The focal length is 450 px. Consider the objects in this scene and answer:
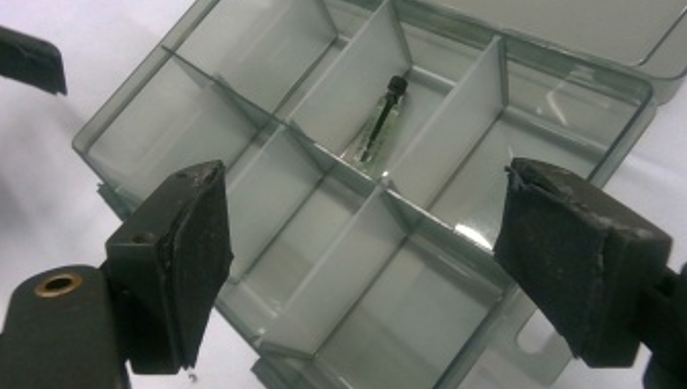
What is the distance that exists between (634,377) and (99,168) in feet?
0.722

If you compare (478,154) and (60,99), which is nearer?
(478,154)

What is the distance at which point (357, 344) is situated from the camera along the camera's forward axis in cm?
16.5

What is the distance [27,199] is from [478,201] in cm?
27.1

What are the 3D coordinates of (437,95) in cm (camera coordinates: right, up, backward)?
(4.1, 4.3, -19.6)

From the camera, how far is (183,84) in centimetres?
23.1

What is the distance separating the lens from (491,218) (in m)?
0.166

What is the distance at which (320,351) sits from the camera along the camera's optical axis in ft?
0.552

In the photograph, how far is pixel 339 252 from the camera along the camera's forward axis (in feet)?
0.463

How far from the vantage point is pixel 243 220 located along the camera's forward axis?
174 mm

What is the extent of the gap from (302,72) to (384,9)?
0.067m

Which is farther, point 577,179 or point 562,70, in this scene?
point 562,70

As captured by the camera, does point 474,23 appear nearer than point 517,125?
Yes

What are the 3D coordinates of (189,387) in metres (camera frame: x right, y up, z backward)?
(-0.064, -0.080, -0.181)

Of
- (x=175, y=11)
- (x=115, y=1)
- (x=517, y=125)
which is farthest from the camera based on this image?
(x=115, y=1)

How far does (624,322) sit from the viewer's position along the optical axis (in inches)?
2.81

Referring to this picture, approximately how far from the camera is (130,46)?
11.96 inches

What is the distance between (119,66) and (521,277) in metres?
0.297

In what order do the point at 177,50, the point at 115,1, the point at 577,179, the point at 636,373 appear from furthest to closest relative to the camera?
the point at 115,1
the point at 177,50
the point at 636,373
the point at 577,179

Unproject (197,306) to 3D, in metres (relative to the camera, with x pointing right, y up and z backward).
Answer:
(-0.026, -0.020, -0.079)

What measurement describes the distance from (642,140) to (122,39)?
1.038ft

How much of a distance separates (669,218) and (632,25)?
0.082 meters

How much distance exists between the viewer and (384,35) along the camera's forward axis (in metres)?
0.181
